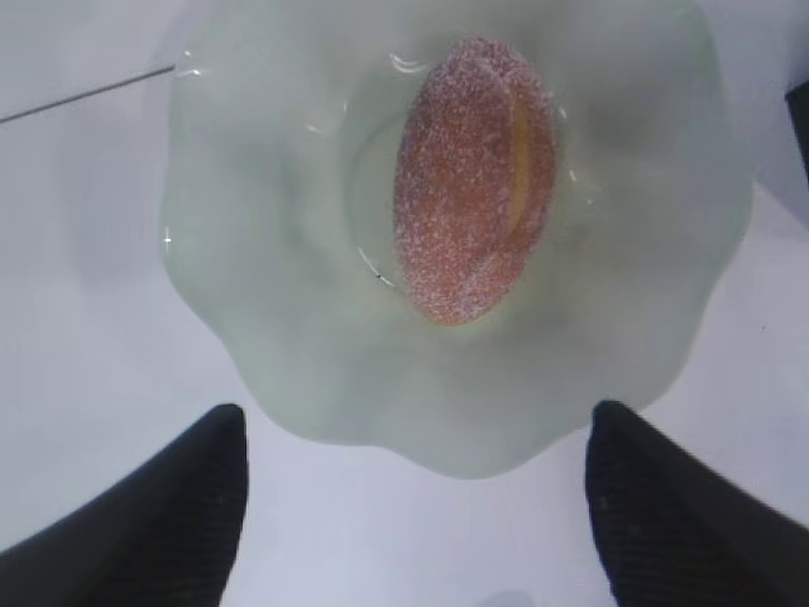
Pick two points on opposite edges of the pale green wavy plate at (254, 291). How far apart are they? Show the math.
Actual size ≈ 21.5 cm
Opposite edges: (162, 239), (741, 239)
Size in pixels = 741 - 162 = 579 px
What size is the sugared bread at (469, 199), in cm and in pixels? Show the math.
Actual size ≈ 11.3 cm
Opposite edges: (443, 322), (503, 44)
Size in pixels = √((503 - 443)² + (322 - 44)²) = 284 px
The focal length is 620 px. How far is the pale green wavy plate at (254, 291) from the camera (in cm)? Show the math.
Distance = focal length · actual size / size in pixels = 620 · 21.5 / 579 = 23.0 cm
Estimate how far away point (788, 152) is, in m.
0.28
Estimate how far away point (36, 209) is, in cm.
29.2
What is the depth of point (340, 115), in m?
0.28
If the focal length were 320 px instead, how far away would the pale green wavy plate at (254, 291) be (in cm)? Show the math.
Distance = focal length · actual size / size in pixels = 320 · 21.5 / 579 = 11.9 cm
